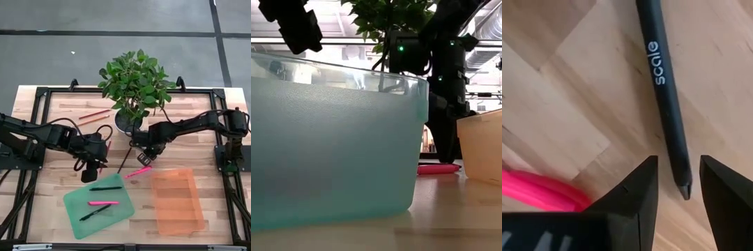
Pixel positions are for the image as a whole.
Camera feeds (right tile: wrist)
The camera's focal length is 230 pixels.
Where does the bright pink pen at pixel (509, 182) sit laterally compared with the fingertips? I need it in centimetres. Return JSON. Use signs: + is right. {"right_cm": -9.0}
